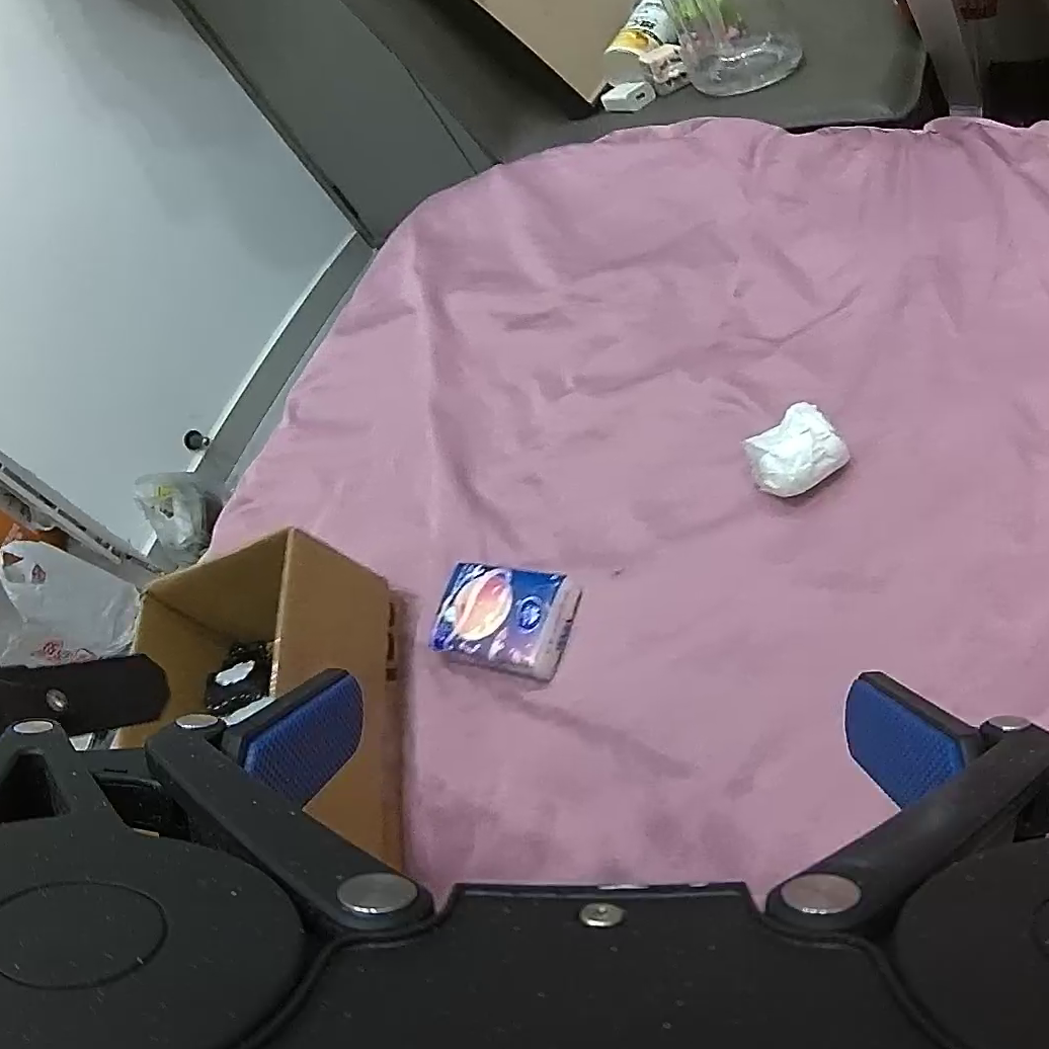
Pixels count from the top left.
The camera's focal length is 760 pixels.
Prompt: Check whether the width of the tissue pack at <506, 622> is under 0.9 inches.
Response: no

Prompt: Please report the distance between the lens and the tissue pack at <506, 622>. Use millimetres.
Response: 373 millimetres, roughly.

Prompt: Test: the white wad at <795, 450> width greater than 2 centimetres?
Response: yes

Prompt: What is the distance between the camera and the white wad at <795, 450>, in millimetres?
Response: It's about 339 millimetres away.

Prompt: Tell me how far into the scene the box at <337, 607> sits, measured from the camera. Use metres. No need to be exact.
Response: Roughly 0.37 metres.

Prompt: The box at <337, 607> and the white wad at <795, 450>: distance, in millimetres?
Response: My estimate is 239 millimetres.

